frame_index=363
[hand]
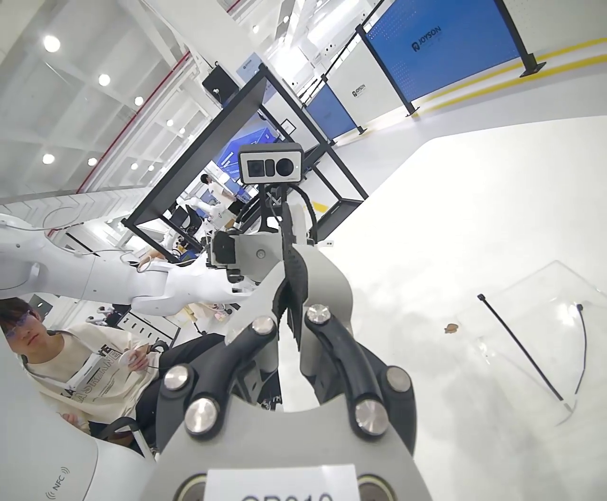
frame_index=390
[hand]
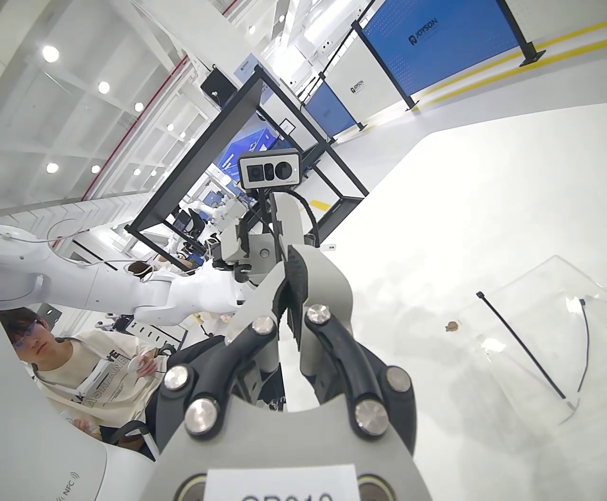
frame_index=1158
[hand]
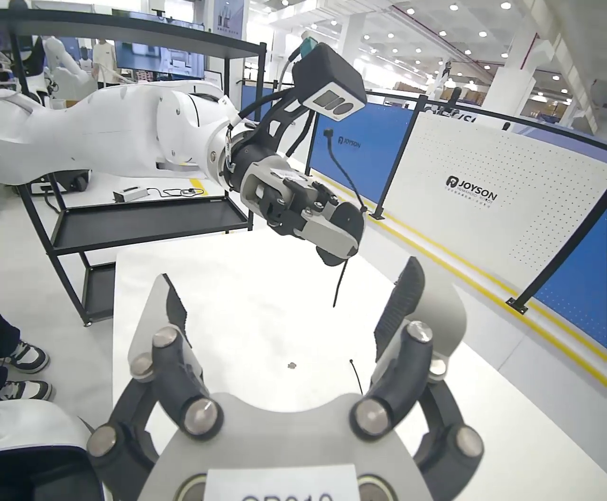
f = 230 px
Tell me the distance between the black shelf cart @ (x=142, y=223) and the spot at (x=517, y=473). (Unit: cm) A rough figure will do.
The actual distance between the black shelf cart @ (x=142, y=223) and the spot at (x=517, y=473) is close to 114 cm.
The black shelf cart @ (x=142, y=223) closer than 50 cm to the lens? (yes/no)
no
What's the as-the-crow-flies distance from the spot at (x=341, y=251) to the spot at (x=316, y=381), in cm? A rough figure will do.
Measured point to point, the spot at (x=341, y=251) and the spot at (x=316, y=381) are 25 cm apart.
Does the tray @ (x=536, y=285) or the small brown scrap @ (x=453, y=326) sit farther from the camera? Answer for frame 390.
From the camera's viewpoint, the farther of the tray @ (x=536, y=285) and the small brown scrap @ (x=453, y=326) is the small brown scrap.
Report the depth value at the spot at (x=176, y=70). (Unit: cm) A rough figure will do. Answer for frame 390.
The spot at (x=176, y=70) appears at a camera distance of 385 cm.
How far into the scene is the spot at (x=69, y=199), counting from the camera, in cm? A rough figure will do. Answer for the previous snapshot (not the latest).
In camera coordinates, the spot at (x=69, y=199) has a depth of 397 cm.
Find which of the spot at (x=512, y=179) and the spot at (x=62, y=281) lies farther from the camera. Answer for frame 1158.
Of the spot at (x=512, y=179) and the spot at (x=62, y=281), the one farther from the camera is the spot at (x=512, y=179).
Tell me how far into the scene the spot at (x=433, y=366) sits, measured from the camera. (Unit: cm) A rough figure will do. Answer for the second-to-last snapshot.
The estimated depth of the spot at (x=433, y=366) from the camera is 22 cm.
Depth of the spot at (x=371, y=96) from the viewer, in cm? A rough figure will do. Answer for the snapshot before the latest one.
The spot at (x=371, y=96) has a depth from the camera of 227 cm.
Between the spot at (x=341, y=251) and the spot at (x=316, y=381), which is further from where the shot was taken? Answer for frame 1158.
For the spot at (x=316, y=381) versus the spot at (x=341, y=251), the deeper object is the spot at (x=316, y=381).
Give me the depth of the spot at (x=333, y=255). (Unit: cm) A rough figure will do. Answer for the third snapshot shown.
The distance from the camera to the spot at (x=333, y=255) comes out to 21 cm.
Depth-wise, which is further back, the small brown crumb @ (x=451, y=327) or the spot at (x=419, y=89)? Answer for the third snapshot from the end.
Of the small brown crumb @ (x=451, y=327) and the spot at (x=419, y=89), the more distant from the viewpoint is the spot at (x=419, y=89).
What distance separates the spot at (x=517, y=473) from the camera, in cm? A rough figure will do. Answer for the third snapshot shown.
The distance from the camera to the spot at (x=517, y=473) is 27 cm.
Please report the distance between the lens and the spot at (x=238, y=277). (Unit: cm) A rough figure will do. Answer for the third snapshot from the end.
From where the picture was taken, the spot at (x=238, y=277) is about 22 cm away.
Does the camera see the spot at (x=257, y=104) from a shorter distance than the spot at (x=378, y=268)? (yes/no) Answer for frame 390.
no
